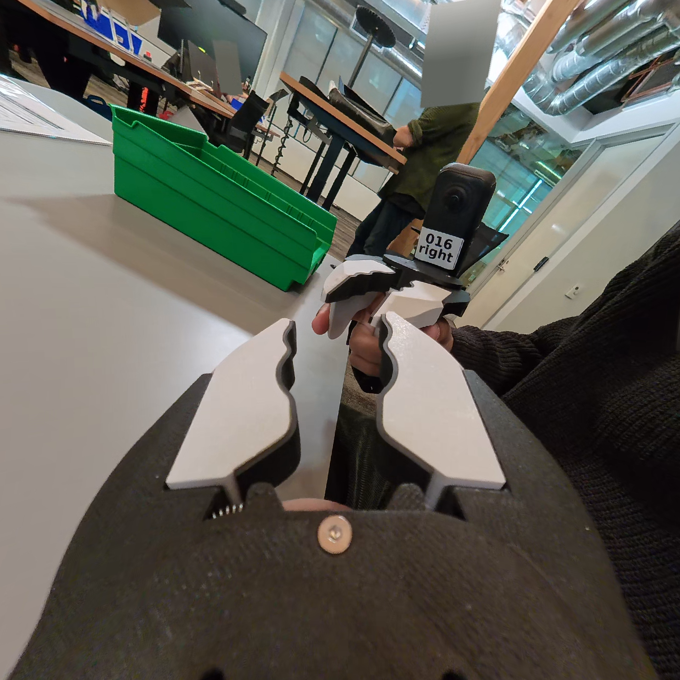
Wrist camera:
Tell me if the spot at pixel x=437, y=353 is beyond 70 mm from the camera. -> yes
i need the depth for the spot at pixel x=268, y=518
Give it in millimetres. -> Seen from the camera, the spot at pixel x=268, y=518 lies at a depth of 52 mm.
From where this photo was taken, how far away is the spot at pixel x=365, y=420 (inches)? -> Relative to the camera, the spot at pixel x=365, y=420 sits at a depth of 15 in.
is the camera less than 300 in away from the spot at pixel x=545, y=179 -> yes
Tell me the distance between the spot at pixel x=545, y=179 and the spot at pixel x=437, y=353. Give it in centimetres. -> The actual distance between the spot at pixel x=545, y=179 and the spot at pixel x=437, y=353 is close to 618 cm.
